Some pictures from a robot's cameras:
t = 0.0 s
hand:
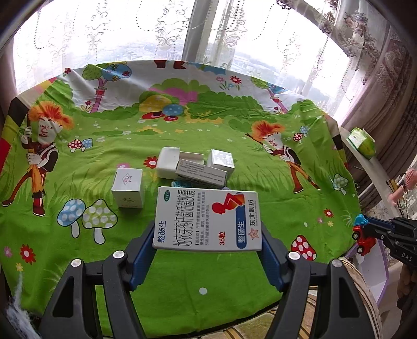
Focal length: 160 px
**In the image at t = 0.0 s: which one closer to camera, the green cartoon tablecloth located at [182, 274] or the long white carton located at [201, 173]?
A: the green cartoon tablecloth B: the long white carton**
A: the green cartoon tablecloth

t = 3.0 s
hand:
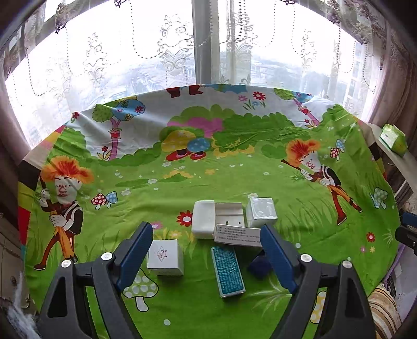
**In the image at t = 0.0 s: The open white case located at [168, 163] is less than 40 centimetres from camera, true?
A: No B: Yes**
B: Yes

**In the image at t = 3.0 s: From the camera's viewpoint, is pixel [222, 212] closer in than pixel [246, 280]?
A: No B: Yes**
A: No

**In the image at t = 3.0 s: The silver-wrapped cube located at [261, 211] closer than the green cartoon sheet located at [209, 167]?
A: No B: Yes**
B: Yes

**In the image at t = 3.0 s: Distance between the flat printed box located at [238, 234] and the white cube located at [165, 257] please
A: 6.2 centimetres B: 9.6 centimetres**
B: 9.6 centimetres

